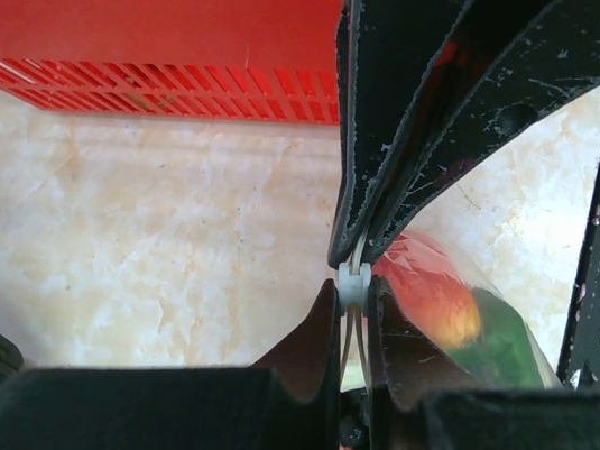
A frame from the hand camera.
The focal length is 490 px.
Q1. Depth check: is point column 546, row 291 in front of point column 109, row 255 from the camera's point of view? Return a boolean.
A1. true

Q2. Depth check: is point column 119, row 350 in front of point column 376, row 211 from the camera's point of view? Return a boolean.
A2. false

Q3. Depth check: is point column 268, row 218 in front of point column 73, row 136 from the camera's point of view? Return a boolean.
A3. true

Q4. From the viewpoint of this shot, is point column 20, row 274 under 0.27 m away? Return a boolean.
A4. false

